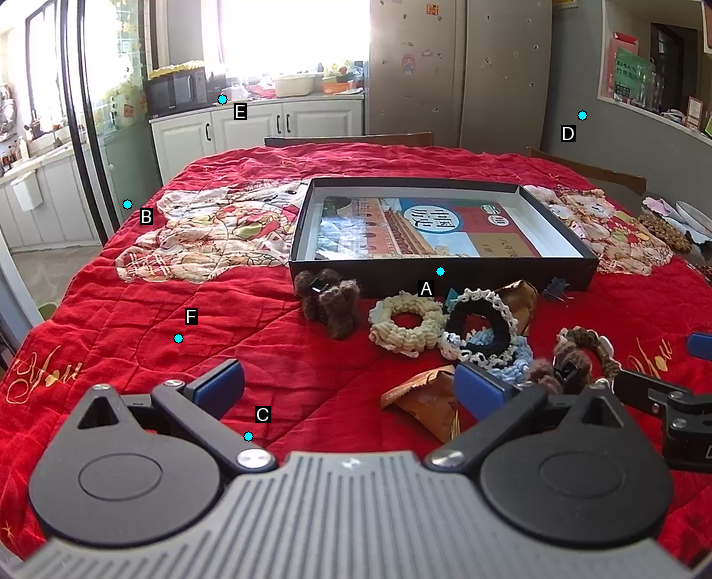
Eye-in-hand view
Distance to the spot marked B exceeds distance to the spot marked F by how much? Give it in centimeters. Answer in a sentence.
Subtracting the depth of the spot marked F from that of the spot marked B gives 149.6 cm.
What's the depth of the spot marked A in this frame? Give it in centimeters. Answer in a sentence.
The spot marked A sits 28.0 cm from the camera.
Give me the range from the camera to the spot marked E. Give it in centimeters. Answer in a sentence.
The spot marked E has a depth from the camera of 171.6 cm.
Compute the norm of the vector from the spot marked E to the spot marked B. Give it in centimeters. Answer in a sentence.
Between the spot marked E and the spot marked B, the distance is 91.0 cm.
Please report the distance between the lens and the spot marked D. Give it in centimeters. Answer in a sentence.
The spot marked D appears at a camera distance of 110.0 cm.
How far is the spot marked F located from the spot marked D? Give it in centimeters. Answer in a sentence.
distance from the spot marked F to the spot marked D is roughly 168.0 cm
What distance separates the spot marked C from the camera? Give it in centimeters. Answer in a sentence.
The spot marked C sits 18.8 cm from the camera.
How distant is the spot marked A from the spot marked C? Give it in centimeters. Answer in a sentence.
The segment joining the spot marked C and the spot marked A has a length of 20.1 cm.
